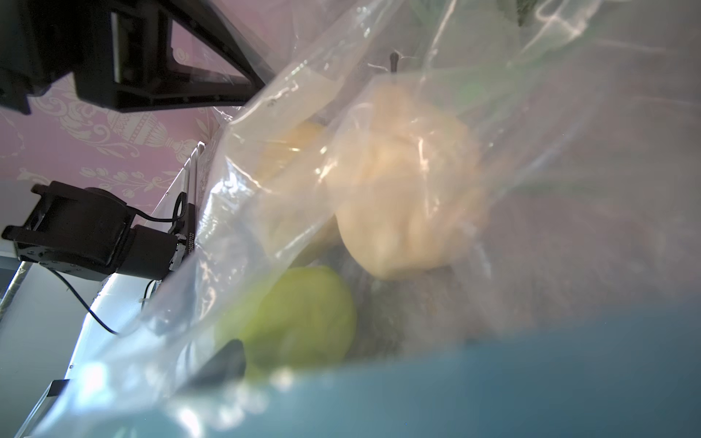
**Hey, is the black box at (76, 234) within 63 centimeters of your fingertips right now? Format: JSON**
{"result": true}

